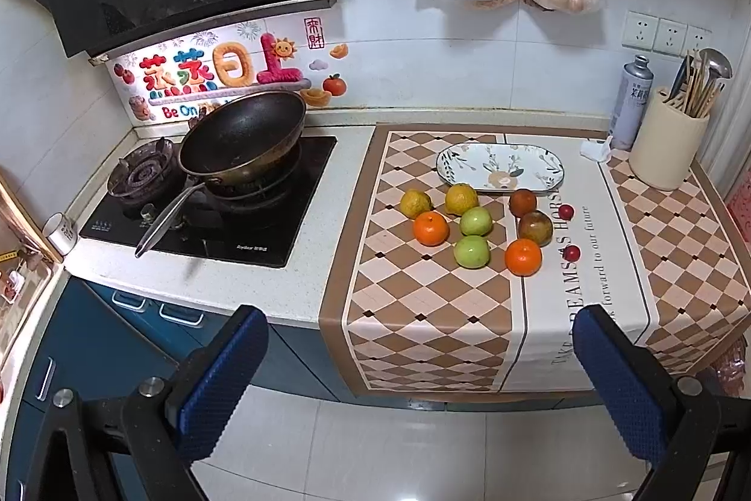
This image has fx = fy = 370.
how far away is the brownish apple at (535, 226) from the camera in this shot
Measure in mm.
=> I'd estimate 632 millimetres.
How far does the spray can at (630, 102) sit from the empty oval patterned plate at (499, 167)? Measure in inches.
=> That's roughly 14.5 inches.
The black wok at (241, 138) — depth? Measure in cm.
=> Close to 82.3 centimetres.
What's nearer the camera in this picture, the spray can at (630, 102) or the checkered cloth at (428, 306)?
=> the checkered cloth
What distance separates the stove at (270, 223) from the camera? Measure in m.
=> Roughly 0.722 metres from the viewpoint.
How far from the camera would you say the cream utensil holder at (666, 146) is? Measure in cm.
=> About 67.6 centimetres from the camera.
